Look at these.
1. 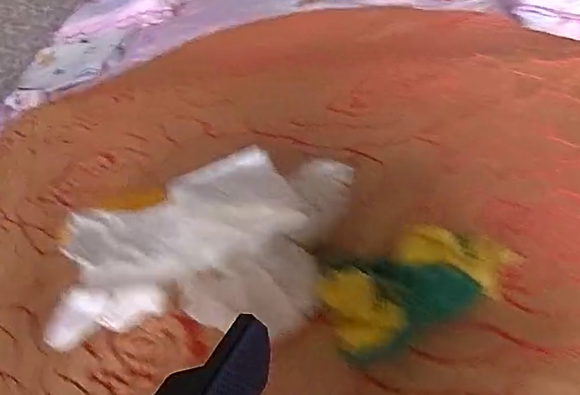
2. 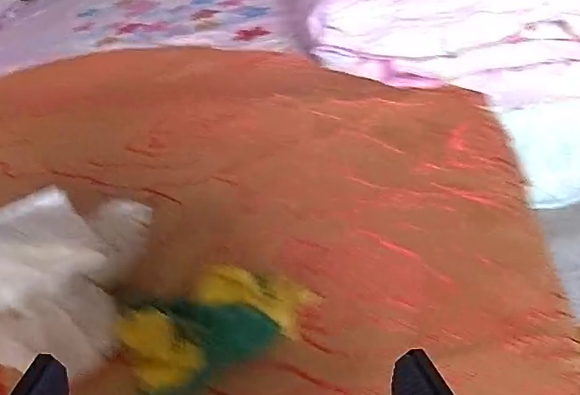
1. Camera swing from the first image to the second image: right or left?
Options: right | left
right
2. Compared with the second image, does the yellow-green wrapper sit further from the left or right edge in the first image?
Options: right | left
left
